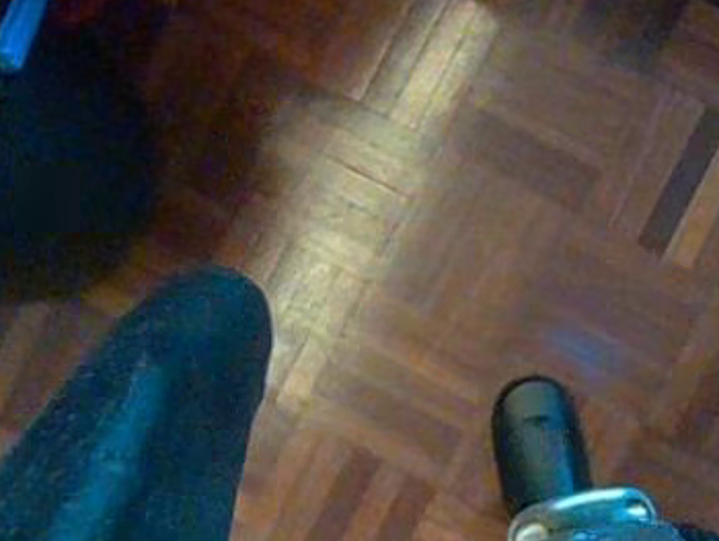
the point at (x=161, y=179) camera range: 27.7 in
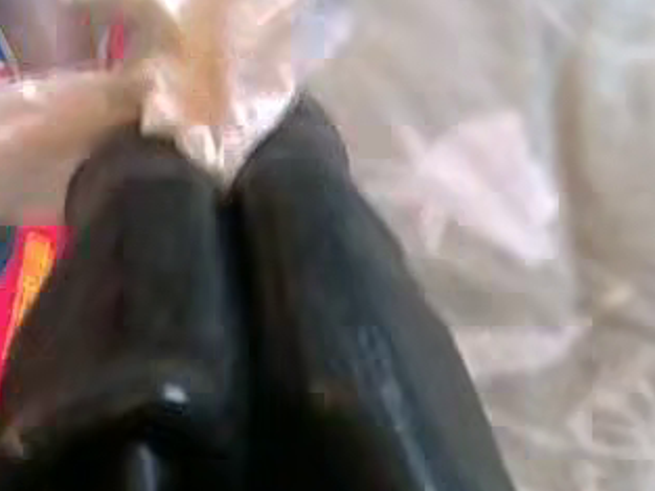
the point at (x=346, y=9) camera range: 8.9 in
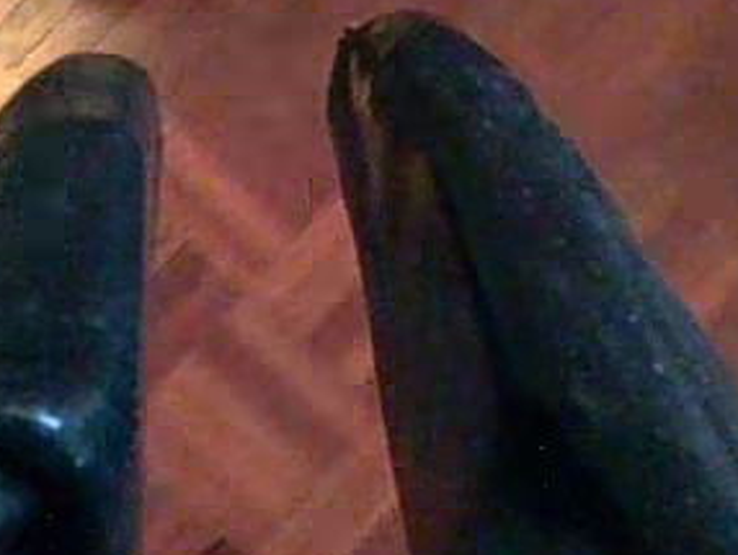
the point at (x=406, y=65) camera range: 3.2 in
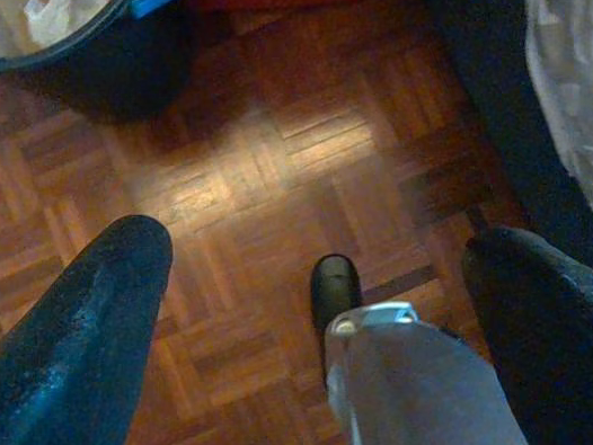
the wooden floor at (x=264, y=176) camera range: 25.6 in
